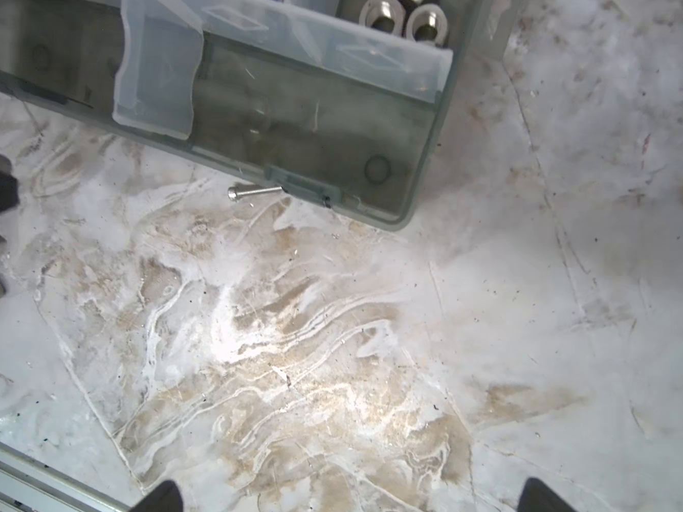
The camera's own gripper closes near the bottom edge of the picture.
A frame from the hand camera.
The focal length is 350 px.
Based on the wrist camera, what up or down move of the end effector aligns it with the thin screw near <237, 192>?
a. down by 4.8 centimeters b. up by 4.8 centimeters
b

Operator check: the thin screw near <237, 192> left or right of TCP?
a. left b. right
a

Which direction along each gripper axis, and how far, to get the fingertips on the grey organiser box near <288, 96>?
a. right by 3.5 centimeters, up by 9.8 centimeters and forward by 17.6 centimeters b. right by 3.5 centimeters, down by 9.8 centimeters and forward by 17.6 centimeters c. left by 3.5 centimeters, up by 9.8 centimeters and forward by 17.6 centimeters d. left by 3.5 centimeters, down by 9.8 centimeters and forward by 17.6 centimeters
c

How far must the jaws travel forward to reach the level of the thin screw near <237, 192>?
a. 16.2 centimeters b. 8.1 centimeters
a

